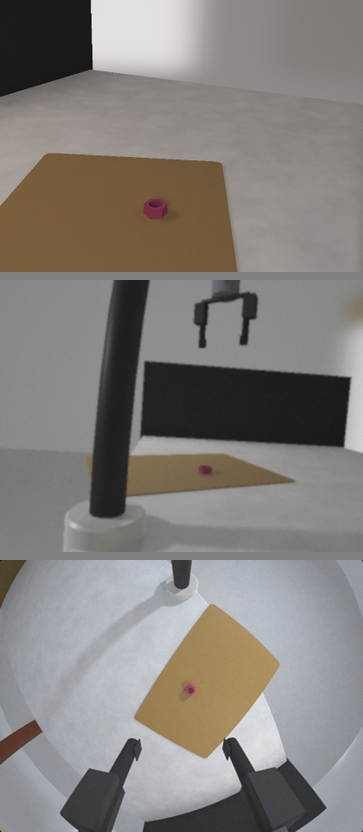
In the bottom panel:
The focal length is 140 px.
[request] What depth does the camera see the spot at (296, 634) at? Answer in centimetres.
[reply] 114.8 centimeters
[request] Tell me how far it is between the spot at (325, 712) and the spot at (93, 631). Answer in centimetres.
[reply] 289.8 centimeters
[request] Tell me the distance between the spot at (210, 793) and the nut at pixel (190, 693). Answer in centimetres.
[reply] 49.6 centimeters
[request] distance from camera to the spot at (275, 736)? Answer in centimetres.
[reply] 44.5 centimeters
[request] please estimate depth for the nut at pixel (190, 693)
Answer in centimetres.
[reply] 38.7 centimeters
